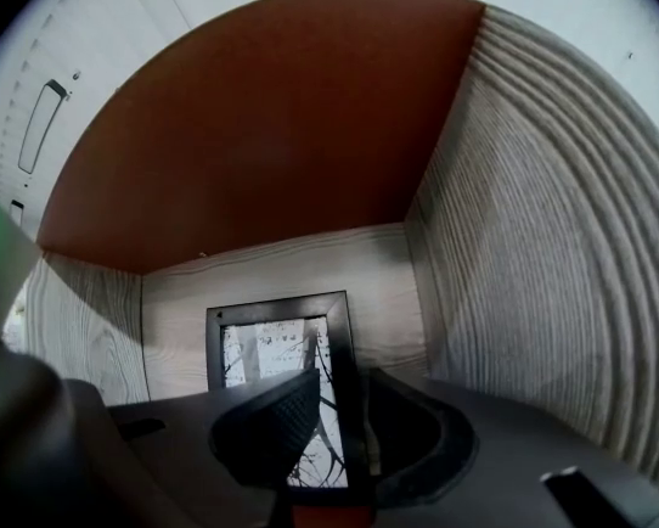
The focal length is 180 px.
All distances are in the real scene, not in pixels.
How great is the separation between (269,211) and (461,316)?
115 mm

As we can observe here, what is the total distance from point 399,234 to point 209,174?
0.123m

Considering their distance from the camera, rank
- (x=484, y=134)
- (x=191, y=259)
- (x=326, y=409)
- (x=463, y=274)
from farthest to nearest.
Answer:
(x=191, y=259) → (x=326, y=409) → (x=463, y=274) → (x=484, y=134)

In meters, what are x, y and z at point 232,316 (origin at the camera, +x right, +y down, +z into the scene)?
(-0.075, 0.040, 0.131)

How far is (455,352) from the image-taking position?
6.9 centimetres

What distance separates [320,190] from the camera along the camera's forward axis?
9.6cm

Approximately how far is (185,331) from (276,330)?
0.327ft

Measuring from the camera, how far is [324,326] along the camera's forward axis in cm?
12.2

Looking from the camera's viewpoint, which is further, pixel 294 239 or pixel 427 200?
pixel 294 239

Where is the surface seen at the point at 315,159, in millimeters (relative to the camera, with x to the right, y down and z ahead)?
(-6, -46, 76)

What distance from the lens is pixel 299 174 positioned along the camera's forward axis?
0.275 feet

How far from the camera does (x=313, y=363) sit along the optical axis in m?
0.115

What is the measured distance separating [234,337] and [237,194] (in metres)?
0.105

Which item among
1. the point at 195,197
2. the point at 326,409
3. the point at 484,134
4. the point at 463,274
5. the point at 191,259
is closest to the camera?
the point at 484,134

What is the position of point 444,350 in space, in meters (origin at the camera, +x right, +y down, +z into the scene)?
(0.061, 0.045, 0.080)

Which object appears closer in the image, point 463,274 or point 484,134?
point 484,134

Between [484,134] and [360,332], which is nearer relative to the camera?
[484,134]

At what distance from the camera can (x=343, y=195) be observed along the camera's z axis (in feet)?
0.332

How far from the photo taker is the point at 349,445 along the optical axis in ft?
0.321

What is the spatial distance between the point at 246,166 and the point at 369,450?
0.649ft

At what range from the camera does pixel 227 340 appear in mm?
128

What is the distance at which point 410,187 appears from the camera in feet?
0.316

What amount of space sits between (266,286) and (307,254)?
0.039 metres
